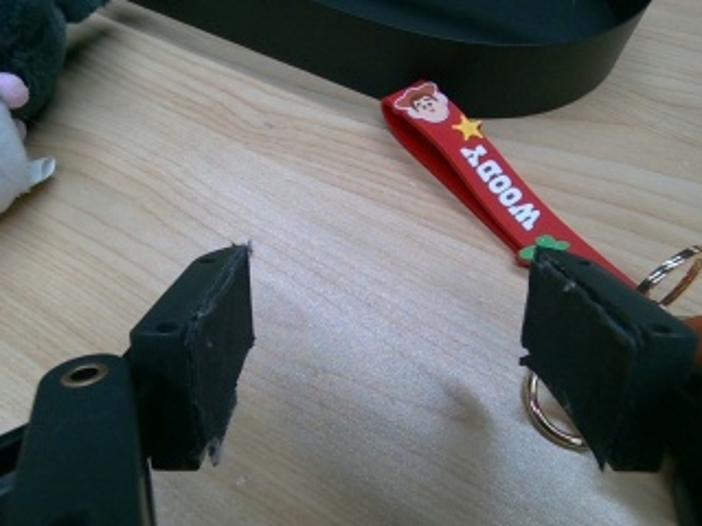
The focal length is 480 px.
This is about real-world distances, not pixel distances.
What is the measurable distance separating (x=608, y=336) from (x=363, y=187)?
100 mm

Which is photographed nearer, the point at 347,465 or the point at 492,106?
the point at 347,465

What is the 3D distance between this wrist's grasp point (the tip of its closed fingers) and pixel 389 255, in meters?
0.031

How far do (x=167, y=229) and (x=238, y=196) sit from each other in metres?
0.024

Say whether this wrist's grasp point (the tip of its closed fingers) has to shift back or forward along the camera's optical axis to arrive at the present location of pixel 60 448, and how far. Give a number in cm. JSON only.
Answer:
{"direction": "back", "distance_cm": 6.1}

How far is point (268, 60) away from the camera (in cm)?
19.2

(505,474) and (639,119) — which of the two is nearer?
(505,474)

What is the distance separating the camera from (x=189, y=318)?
6.9 centimetres

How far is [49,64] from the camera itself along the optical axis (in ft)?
0.500

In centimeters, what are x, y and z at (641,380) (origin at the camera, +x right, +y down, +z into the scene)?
(4.0, 1.6, 6.5)

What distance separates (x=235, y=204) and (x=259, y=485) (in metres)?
0.083

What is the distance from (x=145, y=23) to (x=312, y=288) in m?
0.152

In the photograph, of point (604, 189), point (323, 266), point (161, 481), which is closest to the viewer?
point (161, 481)

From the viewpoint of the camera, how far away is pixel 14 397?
4.47 inches

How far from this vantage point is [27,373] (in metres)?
0.117

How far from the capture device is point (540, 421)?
0.380 ft

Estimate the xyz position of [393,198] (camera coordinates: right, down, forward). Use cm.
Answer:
(1.4, -2.1, 15.4)

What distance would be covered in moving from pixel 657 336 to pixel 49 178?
168 mm

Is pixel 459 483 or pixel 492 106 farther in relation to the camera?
pixel 492 106

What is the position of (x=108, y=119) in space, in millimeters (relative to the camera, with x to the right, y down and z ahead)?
(-86, -51, 169)

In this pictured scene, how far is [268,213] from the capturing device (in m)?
0.149

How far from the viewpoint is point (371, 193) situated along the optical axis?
15.5cm

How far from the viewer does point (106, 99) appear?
17.5cm

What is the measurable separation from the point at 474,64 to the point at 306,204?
7.4 centimetres

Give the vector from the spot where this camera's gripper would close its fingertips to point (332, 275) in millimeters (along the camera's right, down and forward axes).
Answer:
(-14, -3, 25)

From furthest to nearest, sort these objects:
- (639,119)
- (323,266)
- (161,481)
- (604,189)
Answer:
(639,119), (604,189), (323,266), (161,481)

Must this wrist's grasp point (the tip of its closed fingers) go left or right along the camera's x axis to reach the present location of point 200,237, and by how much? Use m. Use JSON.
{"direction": "left", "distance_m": 0.053}
